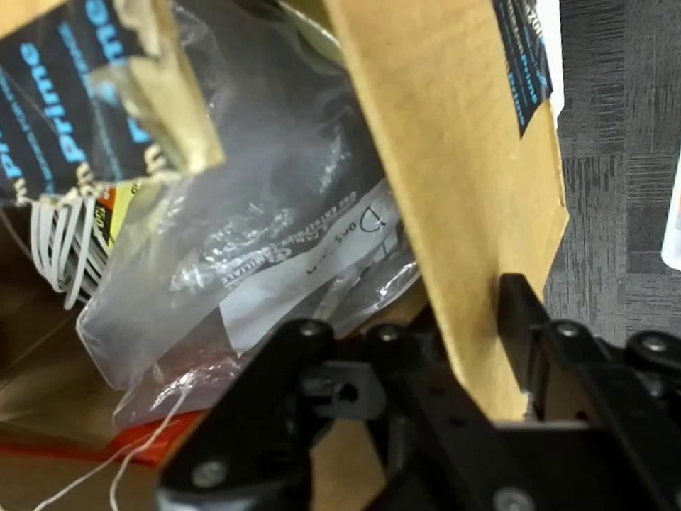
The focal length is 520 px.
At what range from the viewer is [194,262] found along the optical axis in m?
0.217

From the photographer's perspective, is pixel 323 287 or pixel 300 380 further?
pixel 323 287

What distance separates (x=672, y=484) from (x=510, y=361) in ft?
0.248

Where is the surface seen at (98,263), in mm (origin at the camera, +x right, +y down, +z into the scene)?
(-121, 4, 273)

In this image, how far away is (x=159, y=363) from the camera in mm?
244

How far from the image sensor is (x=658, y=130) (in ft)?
3.653

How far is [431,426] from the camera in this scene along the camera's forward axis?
88mm

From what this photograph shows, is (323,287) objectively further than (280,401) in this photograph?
Yes

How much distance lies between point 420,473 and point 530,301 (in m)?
0.074

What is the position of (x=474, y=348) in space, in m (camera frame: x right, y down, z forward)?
(0.031, 0.022, 0.118)

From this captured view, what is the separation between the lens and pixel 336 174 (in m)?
0.207

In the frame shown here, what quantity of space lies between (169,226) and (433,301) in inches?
4.76

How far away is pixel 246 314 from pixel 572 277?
4.456 ft

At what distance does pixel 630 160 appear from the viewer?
1174mm

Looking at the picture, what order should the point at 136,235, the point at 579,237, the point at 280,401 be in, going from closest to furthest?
1. the point at 280,401
2. the point at 136,235
3. the point at 579,237

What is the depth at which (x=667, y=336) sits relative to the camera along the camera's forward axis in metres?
0.118

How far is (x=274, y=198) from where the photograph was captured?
0.210m
